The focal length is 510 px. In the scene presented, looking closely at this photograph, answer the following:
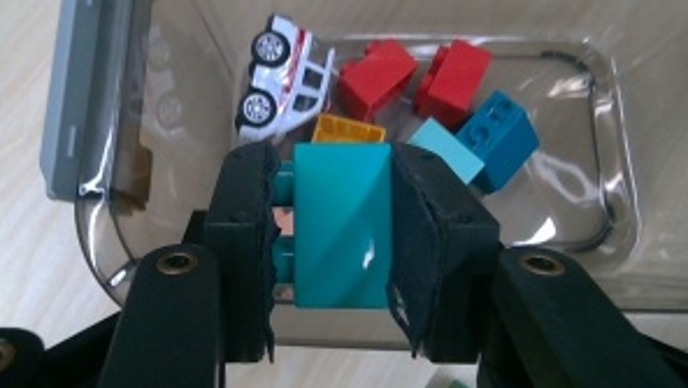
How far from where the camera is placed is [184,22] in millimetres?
181

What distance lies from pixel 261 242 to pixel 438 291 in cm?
2.9

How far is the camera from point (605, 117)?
271 millimetres

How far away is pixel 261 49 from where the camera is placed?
8.64 inches

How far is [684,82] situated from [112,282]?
0.29m

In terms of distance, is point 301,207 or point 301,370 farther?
point 301,370

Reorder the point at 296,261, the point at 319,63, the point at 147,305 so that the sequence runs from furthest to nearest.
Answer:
the point at 319,63
the point at 296,261
the point at 147,305

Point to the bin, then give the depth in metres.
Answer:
[131, 56], 0.138 metres

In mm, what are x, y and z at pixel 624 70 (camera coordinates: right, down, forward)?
(146, -65, 278)

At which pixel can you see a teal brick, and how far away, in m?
(342,224), 0.101 m

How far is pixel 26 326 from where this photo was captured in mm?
239

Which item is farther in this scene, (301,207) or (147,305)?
(301,207)

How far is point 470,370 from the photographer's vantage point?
245 millimetres

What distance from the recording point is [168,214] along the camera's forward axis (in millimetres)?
159

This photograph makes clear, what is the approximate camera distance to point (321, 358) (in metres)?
0.24

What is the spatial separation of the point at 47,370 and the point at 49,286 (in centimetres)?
21.7

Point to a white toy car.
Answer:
(287,84)

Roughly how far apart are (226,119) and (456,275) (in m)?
0.19

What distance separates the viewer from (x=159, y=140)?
0.524 ft

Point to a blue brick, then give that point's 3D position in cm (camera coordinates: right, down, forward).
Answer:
(498, 135), at (6.8, -2.6, 23.2)

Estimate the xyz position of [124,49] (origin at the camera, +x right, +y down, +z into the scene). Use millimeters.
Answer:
(-63, -41, 136)
